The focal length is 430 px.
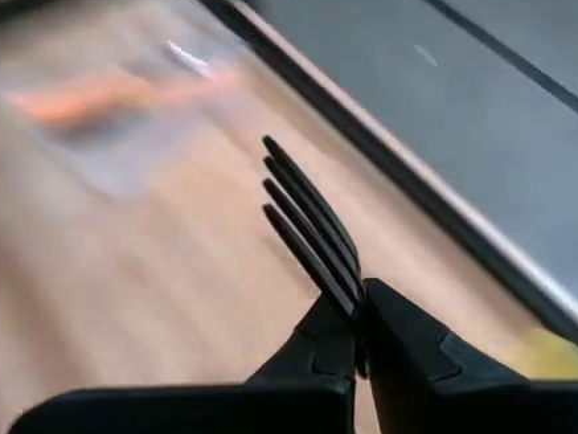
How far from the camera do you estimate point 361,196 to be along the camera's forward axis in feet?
1.410

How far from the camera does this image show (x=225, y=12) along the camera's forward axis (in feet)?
1.802

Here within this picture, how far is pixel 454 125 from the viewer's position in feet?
5.145

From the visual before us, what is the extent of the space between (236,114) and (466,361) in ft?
1.479

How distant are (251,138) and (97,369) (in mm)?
262

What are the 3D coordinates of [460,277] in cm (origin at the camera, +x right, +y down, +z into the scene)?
(16.1, 5.6, 38.6)

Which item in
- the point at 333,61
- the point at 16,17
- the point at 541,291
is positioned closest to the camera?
the point at 541,291

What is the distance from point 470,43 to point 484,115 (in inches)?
15.92

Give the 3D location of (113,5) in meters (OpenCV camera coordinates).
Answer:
(-0.225, -0.272, 0.570)

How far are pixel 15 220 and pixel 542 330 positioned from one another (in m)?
0.500

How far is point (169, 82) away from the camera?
1.651 ft

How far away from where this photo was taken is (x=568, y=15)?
72.53 inches

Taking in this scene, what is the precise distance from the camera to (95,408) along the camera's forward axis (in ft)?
0.115

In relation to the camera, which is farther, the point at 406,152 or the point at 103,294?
the point at 406,152

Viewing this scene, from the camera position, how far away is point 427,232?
409 millimetres

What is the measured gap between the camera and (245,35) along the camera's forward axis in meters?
0.536

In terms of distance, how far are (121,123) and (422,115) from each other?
134.7 cm

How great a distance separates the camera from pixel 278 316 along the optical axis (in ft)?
1.235

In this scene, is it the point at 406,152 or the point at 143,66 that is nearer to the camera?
the point at 406,152

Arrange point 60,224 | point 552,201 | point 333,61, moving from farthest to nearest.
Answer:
point 333,61 → point 552,201 → point 60,224

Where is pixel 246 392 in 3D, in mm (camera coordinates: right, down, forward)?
(-3, 14, 35)

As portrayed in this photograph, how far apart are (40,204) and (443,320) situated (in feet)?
1.309
